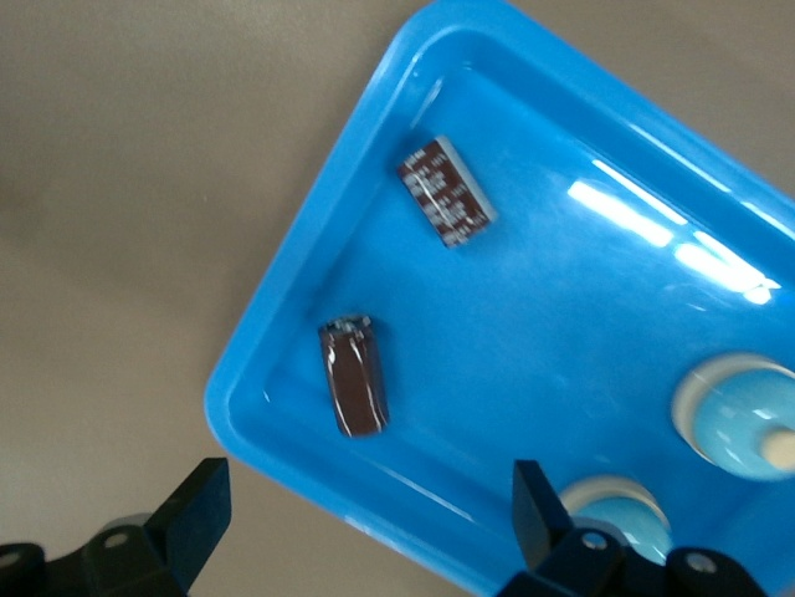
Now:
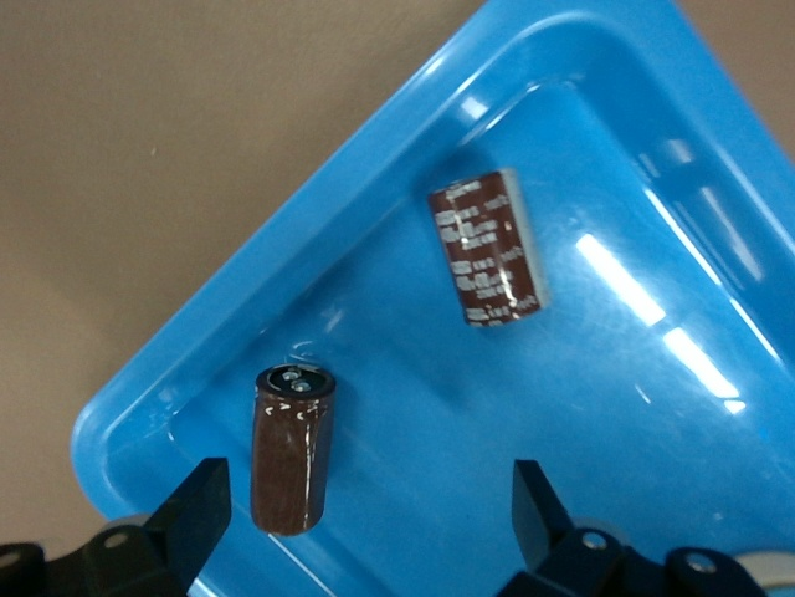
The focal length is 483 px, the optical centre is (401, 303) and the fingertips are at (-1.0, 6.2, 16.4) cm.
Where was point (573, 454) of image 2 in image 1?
[556, 323]
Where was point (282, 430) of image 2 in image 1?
[343, 359]
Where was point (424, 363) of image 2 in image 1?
[428, 287]
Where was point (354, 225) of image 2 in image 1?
[353, 206]
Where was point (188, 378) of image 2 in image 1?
[270, 347]
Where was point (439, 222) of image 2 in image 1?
[407, 184]
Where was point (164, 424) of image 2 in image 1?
[261, 391]
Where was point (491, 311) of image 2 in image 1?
[458, 232]
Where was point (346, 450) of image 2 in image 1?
[394, 371]
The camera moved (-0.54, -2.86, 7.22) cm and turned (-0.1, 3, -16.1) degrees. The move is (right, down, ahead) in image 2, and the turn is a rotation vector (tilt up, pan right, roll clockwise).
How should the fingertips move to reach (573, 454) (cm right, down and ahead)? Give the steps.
Match in image 1: (556, 323)
Lens distortion: small
Without the rotation = (556, 323) rotated by (0.1, -3, 16.1) degrees = (518, 360)
Parallax in y = 360 − 454 = -94 px
Pixels from centre = 360 − 303 = 57 px
Depth = (focal length × move down − pixels from centre × move ahead) ÷ parallax = (483 × (-2.86) − 57 × 7.22) ÷ (-94) = (-1381.38 − 411.54) ÷ (-94) = -1792.92 ÷ (-94) = 19.1 cm
Right of the camera = (x − centre x) × depth ÷ focal length = (573 − 401) × 19.1 ÷ 483 = 6.8 cm
Down from the camera = (y − centre y) × depth ÷ focal length = (454 − 303) × 19.1 ÷ 483 = 6.0 cm
Offset = (right, down, depth) − fingertips = (6.8, 6.0, 19.1) − (-1.0, 6.2, 16.4) = (7.8, -0.2, 2.7) cm
Between the fingers? no
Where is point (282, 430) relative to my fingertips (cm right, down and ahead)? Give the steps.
Match in image 1: (343, 359)
Lens distortion: small
Without the rotation = (343, 359) rotated by (0.1, -3, 16.1) degrees = (304, 337)
Parallax in y = 337 − 430 = -93 px
Pixels from centre = 337 − 303 = 34 px
Depth = (focal length × move down − pixels from centre × move ahead) ÷ parallax = (483 × (-2.86) − 34 × 7.22) ÷ (-93) = (-1381.38 − 245.48) ÷ (-93) = -1626.86 ÷ (-93) = 17.5 cm
Right of the camera = (x − centre x) × depth ÷ focal length = (282 − 401) × 17.5 ÷ 483 = -4.3 cm
Down from the camera = (y − centre y) × depth ÷ focal length = (430 − 303) × 17.5 ÷ 483 = 4.6 cm
Offset = (right, down, depth) − fingertips = (-4.3, 4.6, 17.5) − (-1.0, 6.2, 16.4) = (-3.3, -1.6, 1.1) cm
Between the fingers? maybe
